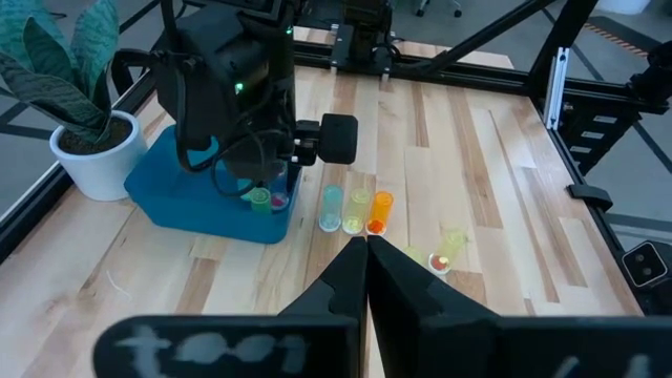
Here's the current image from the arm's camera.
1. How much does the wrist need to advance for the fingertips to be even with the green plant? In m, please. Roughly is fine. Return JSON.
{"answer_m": 0.23}
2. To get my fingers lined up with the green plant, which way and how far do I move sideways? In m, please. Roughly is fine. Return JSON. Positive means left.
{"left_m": 0.29}
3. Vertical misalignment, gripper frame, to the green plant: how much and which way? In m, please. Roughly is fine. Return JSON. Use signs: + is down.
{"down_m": -0.07}
